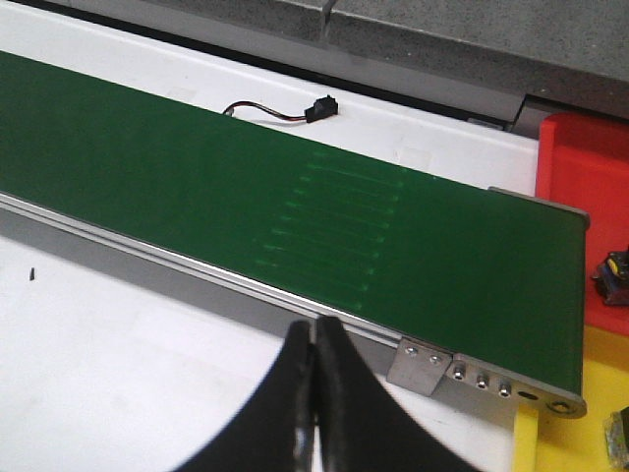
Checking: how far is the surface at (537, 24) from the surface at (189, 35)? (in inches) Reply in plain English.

It's about 16.0 inches.

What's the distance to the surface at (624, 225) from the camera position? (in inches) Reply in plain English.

About 18.2 inches.

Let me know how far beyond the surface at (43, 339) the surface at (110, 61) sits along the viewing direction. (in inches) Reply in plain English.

Around 9.0 inches, I think.

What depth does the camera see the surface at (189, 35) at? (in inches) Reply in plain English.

Depth: 24.4 inches.

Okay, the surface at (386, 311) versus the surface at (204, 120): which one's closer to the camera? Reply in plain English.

Looks like the surface at (386, 311).

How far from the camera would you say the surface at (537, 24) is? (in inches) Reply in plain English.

Depth: 19.9 inches.

